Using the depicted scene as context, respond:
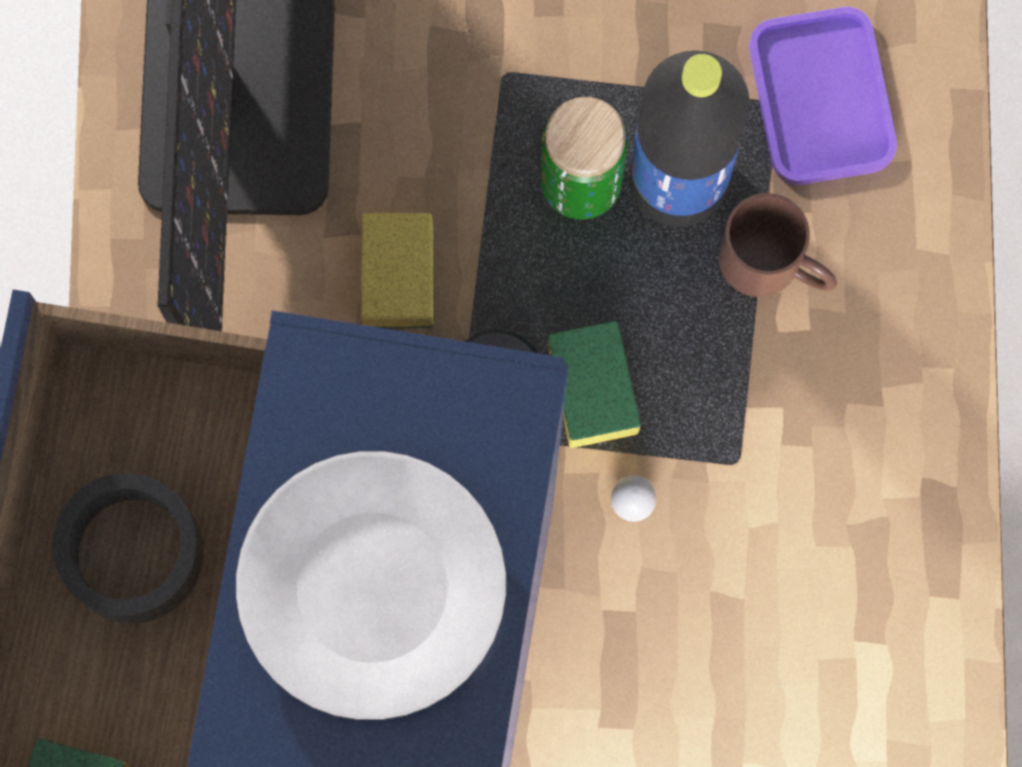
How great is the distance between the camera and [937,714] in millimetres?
2411

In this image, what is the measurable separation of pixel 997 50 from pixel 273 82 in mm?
1156

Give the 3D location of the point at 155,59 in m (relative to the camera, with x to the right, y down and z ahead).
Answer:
(-0.320, -0.291, 2.516)

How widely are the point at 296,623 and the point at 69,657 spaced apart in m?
0.206

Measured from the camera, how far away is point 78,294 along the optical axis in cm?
248.3

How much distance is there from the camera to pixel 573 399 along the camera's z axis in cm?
242.5

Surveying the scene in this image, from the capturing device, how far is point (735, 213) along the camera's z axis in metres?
2.411

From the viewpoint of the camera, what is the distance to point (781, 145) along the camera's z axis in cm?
250.8

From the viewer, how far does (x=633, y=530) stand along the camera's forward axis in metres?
2.442

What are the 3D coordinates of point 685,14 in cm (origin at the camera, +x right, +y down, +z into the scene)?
(15.8, -33.4, 253.5)

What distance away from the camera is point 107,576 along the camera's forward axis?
1.947 meters

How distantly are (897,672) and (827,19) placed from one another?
0.591m

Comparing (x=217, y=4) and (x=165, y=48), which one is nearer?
(x=217, y=4)

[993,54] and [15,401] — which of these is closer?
[15,401]

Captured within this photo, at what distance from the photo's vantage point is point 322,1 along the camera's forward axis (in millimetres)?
2527

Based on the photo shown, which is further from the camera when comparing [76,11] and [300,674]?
[76,11]

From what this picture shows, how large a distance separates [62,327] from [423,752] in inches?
15.51
